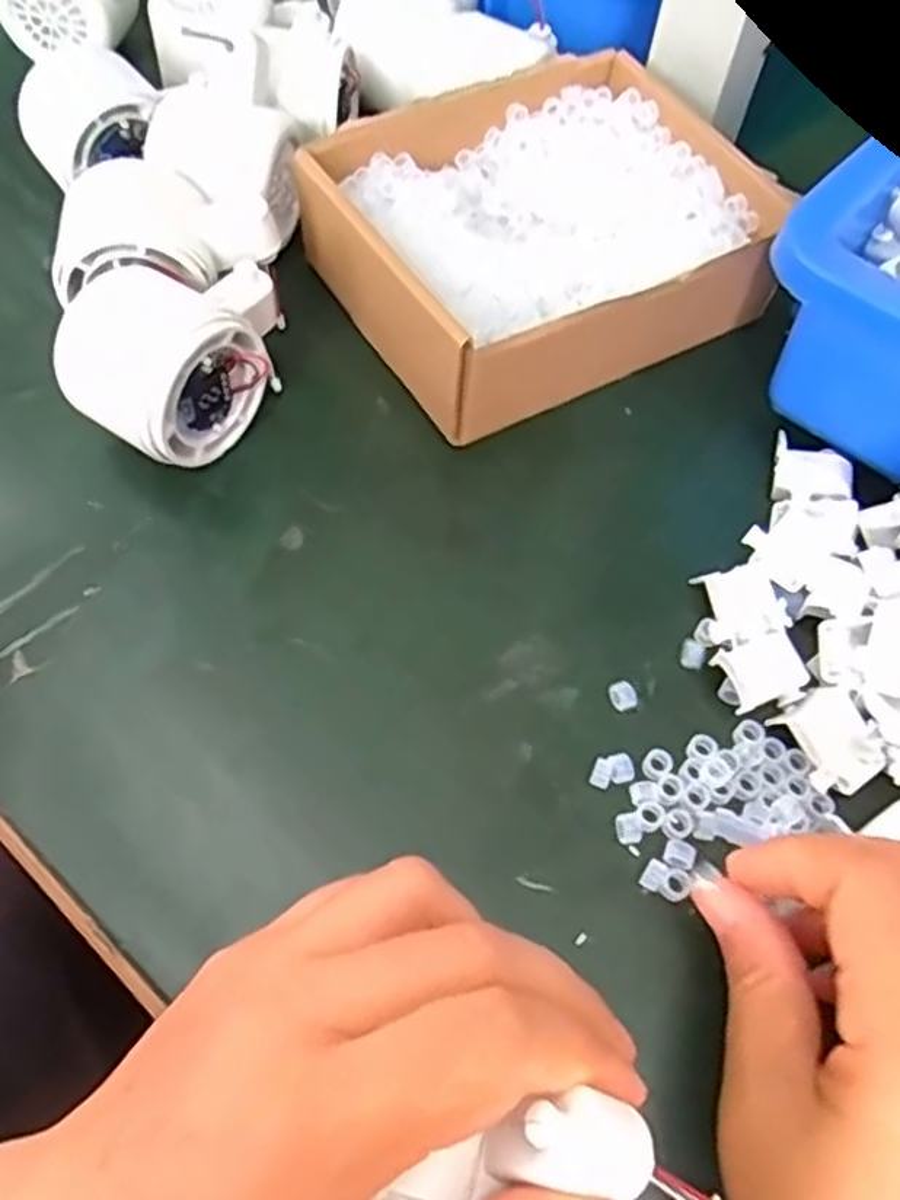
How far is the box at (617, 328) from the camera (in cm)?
38.6
